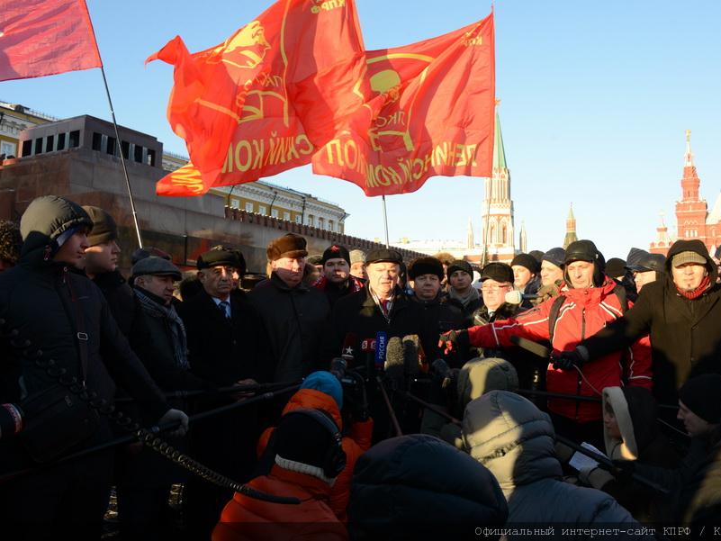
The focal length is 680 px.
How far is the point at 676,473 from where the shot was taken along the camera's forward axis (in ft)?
9.46

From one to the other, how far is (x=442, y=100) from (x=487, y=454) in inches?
229

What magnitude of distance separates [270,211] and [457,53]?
55247mm

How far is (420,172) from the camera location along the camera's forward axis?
7233 mm

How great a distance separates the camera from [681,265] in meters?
4.23

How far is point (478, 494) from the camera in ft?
4.82

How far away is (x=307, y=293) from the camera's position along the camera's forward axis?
5257 millimetres

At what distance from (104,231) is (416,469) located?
316cm

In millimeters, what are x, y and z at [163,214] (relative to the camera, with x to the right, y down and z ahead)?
(-3084, -874, 10785)

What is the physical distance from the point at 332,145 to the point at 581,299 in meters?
3.25

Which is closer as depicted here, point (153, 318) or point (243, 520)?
point (243, 520)

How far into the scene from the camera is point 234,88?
6.78m

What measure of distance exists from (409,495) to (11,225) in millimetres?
3046

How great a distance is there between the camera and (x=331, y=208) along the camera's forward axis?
7046cm

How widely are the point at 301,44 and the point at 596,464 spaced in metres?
5.53

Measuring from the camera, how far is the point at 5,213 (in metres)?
10.7

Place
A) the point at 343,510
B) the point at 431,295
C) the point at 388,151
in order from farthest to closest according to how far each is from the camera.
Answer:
the point at 388,151 > the point at 431,295 > the point at 343,510

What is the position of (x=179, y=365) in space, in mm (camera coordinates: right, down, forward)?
(-1173, 619, 4466)

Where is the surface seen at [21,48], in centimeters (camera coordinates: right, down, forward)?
(-301, -197, 613)

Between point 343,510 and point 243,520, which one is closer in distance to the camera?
point 243,520

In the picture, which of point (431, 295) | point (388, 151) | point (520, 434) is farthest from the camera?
point (388, 151)

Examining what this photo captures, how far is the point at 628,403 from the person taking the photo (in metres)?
3.24

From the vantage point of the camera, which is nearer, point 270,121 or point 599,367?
point 599,367
